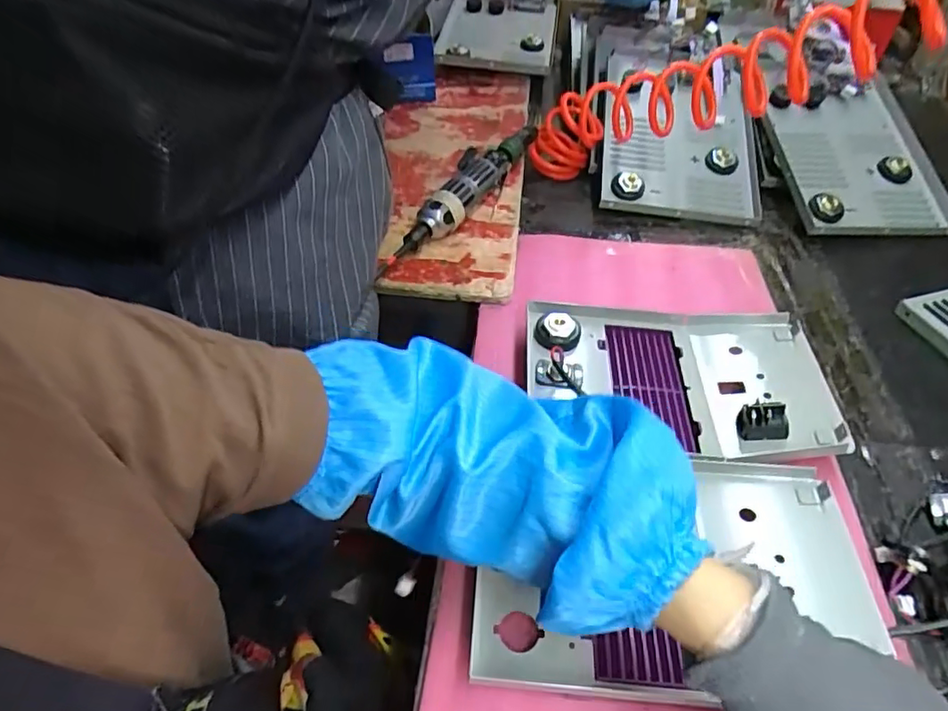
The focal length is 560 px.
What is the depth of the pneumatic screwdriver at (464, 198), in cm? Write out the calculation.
Opposite edges: (377, 277), (534, 125)
Real size across the view: about 24.0 cm
Apparent size = sqrt((534 - 377)^2 + (277 - 125)^2) = 219 px
Depth = focal length * real size / apparent size = 560 * 24.0 / 219 = 61.4 cm
